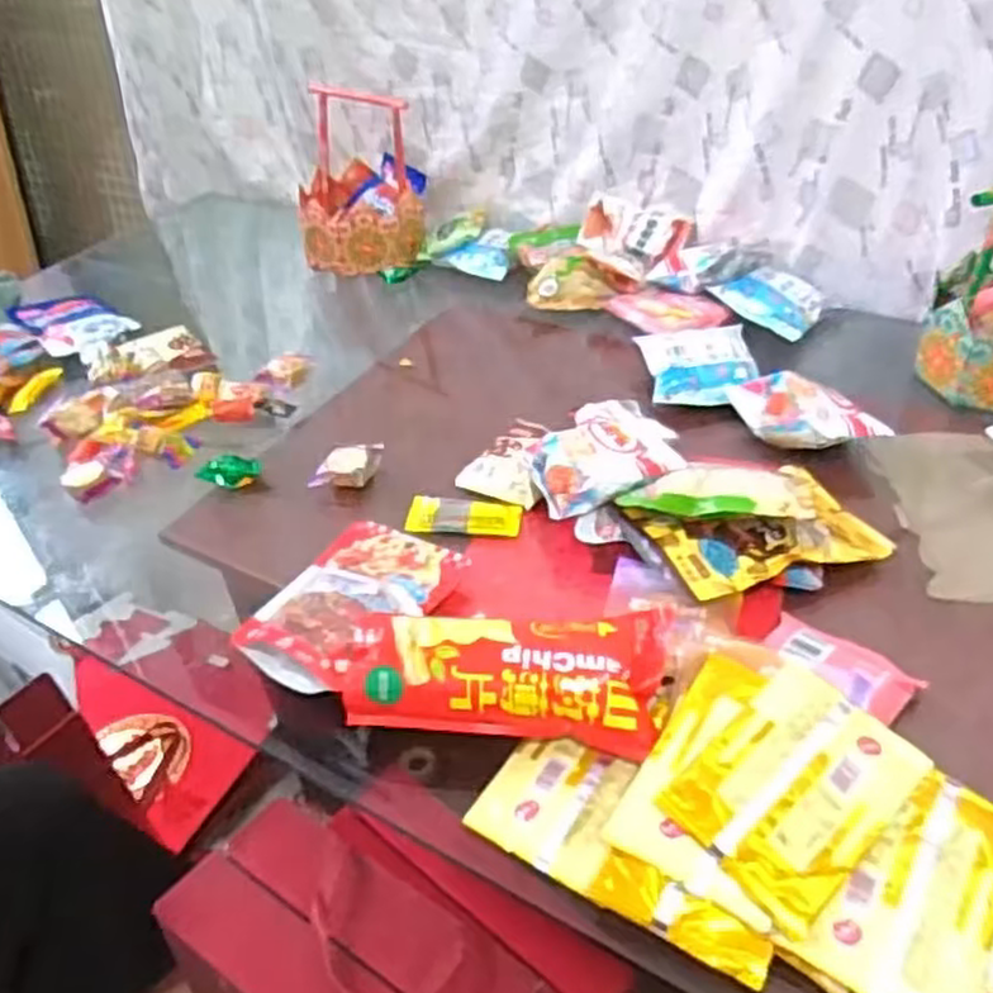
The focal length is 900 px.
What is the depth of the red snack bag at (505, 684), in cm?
60.8
